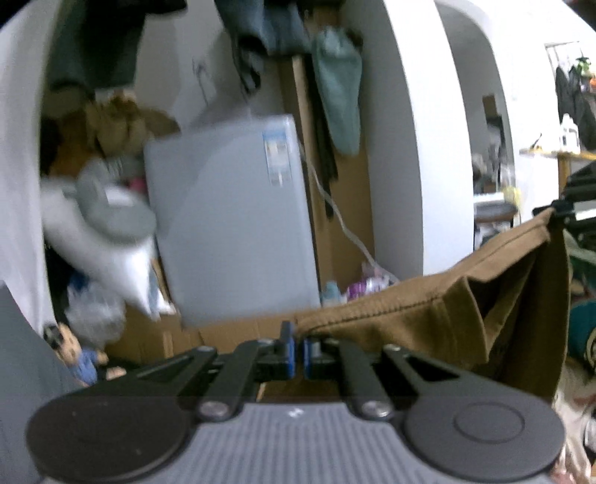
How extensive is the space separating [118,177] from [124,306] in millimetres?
382

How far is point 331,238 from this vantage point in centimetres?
106.3

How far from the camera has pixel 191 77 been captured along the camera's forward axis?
1.004 metres

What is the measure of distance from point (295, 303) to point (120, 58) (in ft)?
2.716

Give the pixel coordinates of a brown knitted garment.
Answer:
(447, 317)

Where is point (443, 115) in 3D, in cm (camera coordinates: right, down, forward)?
(45.2, -45.2, 67.5)

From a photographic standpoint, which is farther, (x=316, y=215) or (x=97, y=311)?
(x=316, y=215)

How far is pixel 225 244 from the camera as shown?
752mm

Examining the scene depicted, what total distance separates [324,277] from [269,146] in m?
0.584

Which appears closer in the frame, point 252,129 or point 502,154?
point 252,129

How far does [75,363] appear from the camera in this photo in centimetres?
50.9

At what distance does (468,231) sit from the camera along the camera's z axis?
789mm

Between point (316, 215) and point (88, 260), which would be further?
point (316, 215)

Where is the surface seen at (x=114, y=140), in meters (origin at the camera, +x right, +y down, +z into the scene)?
(-0.558, -0.375, 0.651)

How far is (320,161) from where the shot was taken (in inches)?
37.85

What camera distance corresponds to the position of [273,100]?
1.064 metres

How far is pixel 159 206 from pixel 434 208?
0.799m

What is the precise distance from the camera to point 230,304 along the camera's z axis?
0.796m
